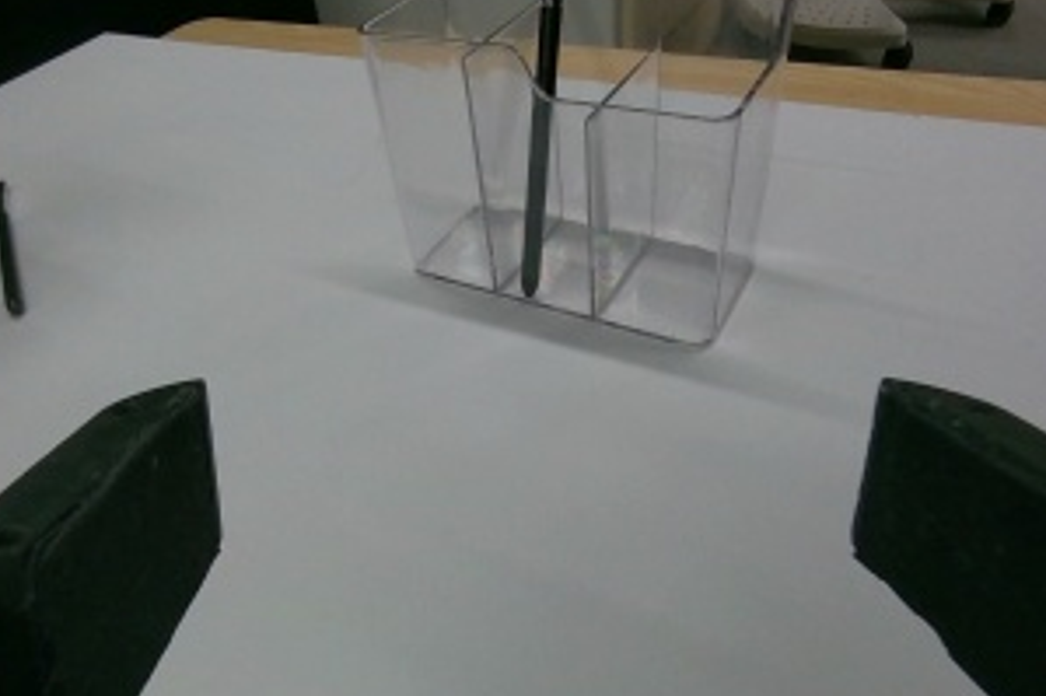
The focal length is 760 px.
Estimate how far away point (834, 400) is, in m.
0.240
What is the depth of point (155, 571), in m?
0.078
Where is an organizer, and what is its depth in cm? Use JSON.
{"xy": [697, 131], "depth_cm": 21.0}
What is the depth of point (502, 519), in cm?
22.5
